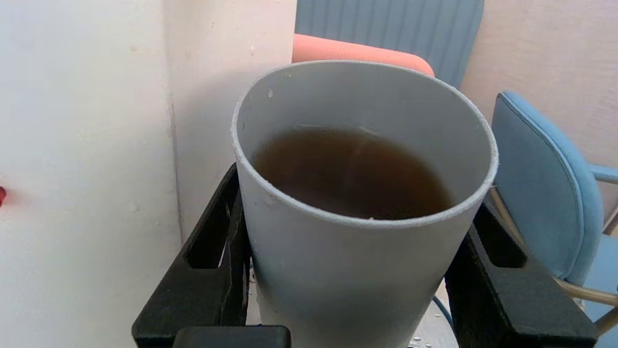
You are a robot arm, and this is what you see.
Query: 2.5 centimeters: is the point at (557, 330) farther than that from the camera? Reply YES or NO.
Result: YES
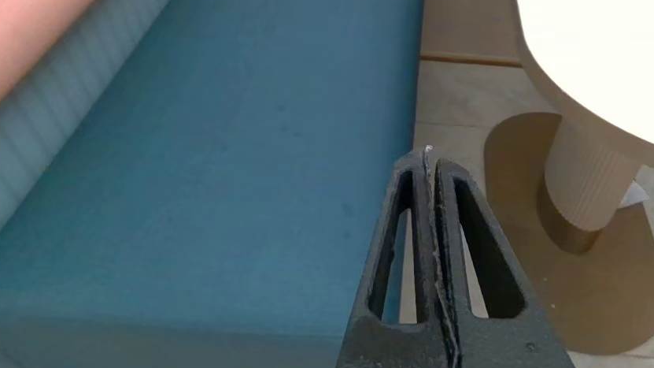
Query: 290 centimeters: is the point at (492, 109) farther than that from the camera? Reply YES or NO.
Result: NO
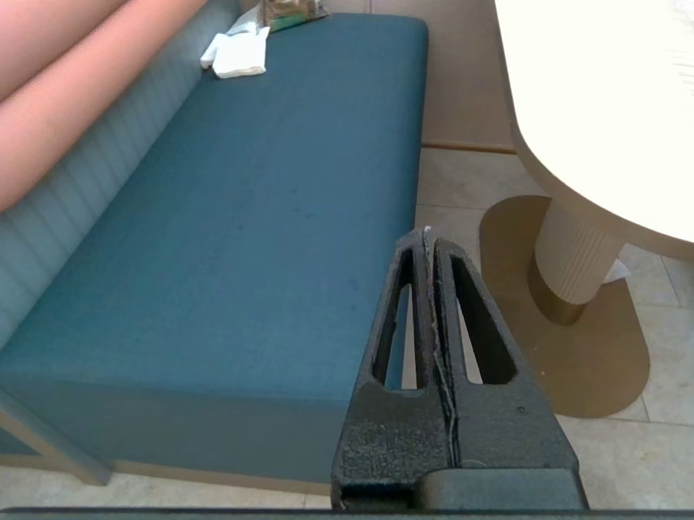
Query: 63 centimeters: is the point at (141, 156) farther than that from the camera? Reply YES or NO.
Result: YES
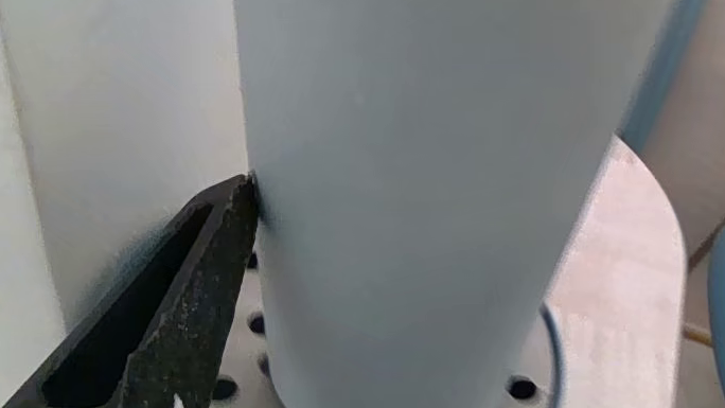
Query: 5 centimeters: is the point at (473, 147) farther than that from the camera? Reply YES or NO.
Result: YES
